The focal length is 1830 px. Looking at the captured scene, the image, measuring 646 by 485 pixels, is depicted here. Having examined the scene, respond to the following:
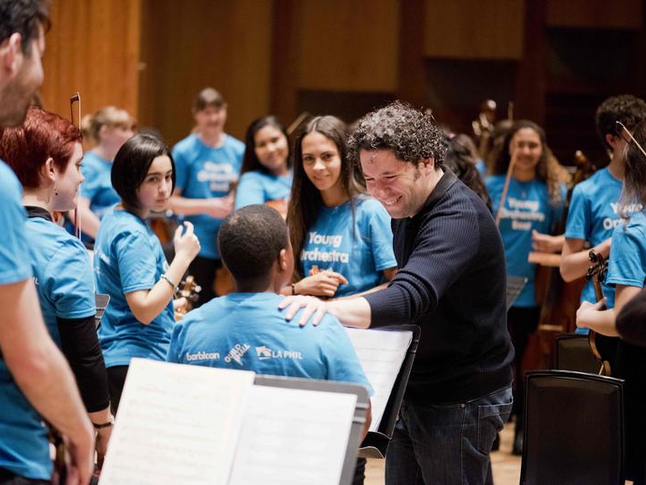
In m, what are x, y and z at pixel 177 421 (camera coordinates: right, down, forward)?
(-0.28, 0.35, 3.57)

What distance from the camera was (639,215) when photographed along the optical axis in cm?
539

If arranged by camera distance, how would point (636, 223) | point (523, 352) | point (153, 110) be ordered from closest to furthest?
point (636, 223) < point (523, 352) < point (153, 110)

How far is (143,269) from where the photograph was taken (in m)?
5.56

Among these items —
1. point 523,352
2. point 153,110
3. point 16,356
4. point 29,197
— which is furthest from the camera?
point 153,110

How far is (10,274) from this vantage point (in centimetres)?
277

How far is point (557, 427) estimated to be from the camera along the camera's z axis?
6049 millimetres

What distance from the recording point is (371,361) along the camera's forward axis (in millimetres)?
4391

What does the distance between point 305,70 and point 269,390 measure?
14.6 meters

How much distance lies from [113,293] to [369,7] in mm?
12417

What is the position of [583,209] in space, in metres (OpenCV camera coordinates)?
(1.08, -0.14, 7.61)

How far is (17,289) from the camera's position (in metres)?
2.80

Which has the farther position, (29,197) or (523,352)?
(523,352)

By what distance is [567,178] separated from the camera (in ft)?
35.7

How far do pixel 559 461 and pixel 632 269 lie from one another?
3.11 ft

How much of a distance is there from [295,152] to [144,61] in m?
9.75

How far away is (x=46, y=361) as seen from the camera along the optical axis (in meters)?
2.88

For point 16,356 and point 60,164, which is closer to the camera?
point 16,356

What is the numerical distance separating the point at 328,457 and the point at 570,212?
4422 mm

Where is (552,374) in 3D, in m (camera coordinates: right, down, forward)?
(0.76, 0.44, 6.06)

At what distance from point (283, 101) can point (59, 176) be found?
13.5 meters

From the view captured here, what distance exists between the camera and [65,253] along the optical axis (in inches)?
164

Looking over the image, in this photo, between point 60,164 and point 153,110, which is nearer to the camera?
point 60,164
